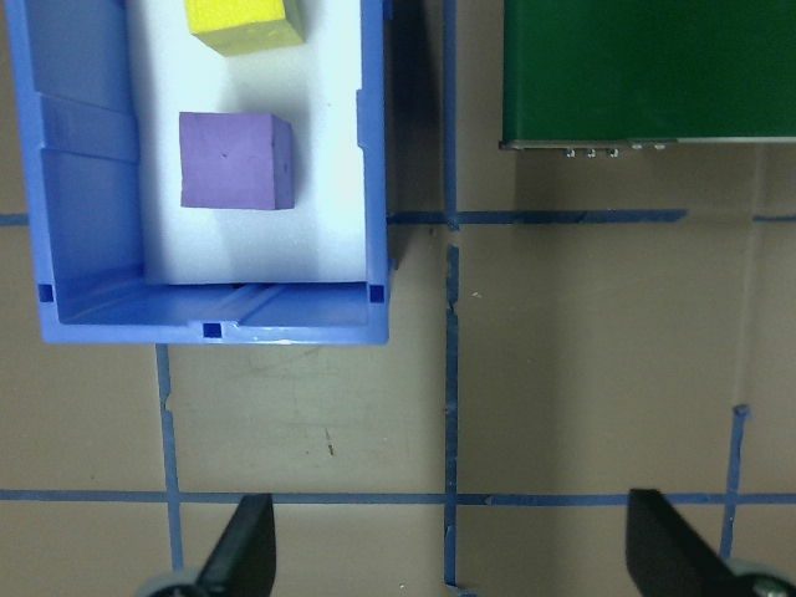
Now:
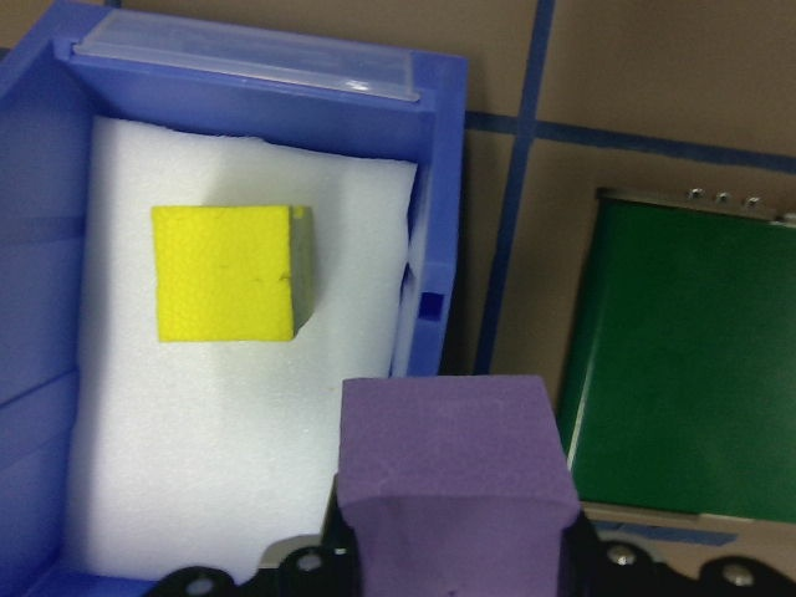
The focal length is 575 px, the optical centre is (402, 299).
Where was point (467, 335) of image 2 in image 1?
[433, 61]
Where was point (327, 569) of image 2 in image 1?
on the gripper
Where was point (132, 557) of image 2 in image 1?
[197, 266]
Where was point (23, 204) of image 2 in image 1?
out of view
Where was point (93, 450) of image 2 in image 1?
[156, 182]
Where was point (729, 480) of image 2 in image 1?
[643, 102]
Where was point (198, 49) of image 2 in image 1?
out of view
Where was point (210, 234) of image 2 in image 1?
out of view
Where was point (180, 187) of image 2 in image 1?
out of view
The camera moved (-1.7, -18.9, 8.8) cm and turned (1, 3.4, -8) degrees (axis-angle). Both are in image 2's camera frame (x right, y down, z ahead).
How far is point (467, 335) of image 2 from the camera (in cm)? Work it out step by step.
Same point in image 1: (433, 61)
Lens distortion: small
With the camera's turn undone = (433, 61) rotated by (-1, -3.4, 8) degrees = (431, 78)
Shift in y = 78 - 335 = -257 px
Pixels from centre = 78 - 299 = -221 px
Depth = (focal length · move down - pixels from centre · move ahead) / shift = (575 · (-18.9) - (-221) · 8.8) / (-257) = (-10867.5 - (-1944.8)) / (-257) = -8922.7 / (-257) = 34.7 cm
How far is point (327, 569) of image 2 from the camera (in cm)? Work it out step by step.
Same point in image 1: it moves with the camera, so can't triangulate
Depth ≈ 10.9 cm
